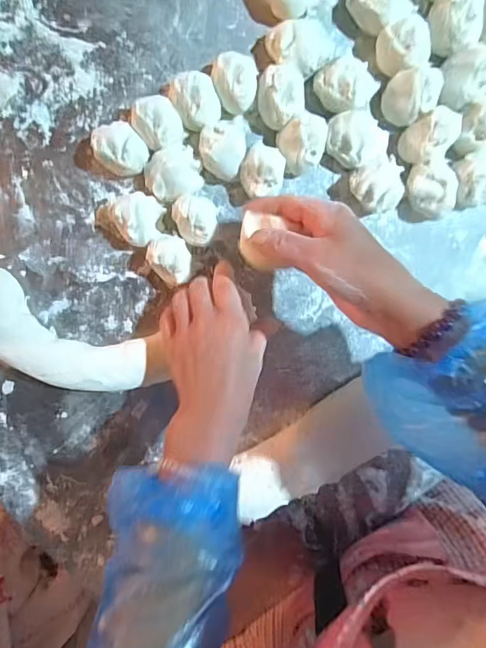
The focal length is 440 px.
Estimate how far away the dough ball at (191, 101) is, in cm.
41.9
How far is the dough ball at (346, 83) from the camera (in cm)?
41.7
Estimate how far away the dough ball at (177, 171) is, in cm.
42.9
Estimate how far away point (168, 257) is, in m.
0.418
